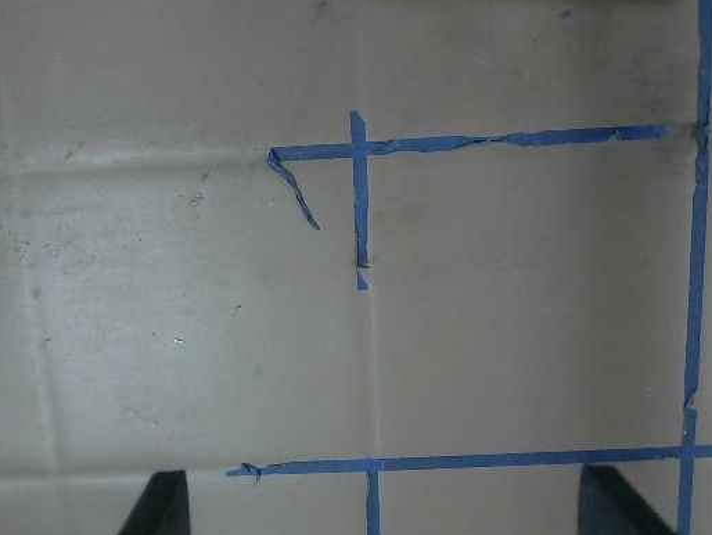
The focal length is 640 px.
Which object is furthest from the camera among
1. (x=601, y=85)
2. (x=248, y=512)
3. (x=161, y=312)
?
(x=248, y=512)

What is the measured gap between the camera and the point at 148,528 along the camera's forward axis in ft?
0.39

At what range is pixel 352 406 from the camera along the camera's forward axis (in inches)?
19.35

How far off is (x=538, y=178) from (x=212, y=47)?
24.5cm

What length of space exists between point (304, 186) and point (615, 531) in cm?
35.8

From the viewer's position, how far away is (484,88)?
1.465 ft

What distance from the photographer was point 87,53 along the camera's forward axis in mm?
438

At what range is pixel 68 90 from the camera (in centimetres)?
44.3

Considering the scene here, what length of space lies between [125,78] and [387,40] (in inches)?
7.25

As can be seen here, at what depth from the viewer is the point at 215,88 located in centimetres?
44.4

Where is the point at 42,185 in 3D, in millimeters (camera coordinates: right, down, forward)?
(-226, -59, 456)

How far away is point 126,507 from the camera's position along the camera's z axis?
507 mm

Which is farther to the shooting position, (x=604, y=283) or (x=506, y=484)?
(x=506, y=484)

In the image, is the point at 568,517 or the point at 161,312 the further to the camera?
the point at 568,517

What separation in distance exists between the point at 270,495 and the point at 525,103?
1.148 ft

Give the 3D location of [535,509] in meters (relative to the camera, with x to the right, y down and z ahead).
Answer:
(0.139, 0.187, 0.509)

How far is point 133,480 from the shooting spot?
1.648 feet

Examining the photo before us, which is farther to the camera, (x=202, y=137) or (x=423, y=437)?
(x=423, y=437)

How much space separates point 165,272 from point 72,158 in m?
0.10

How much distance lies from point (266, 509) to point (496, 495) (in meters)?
0.18

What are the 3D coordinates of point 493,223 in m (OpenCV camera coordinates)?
(0.099, -0.031, 0.465)

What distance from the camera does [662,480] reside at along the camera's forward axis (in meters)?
0.51

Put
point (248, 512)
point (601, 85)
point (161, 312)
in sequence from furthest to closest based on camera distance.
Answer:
point (248, 512) → point (161, 312) → point (601, 85)
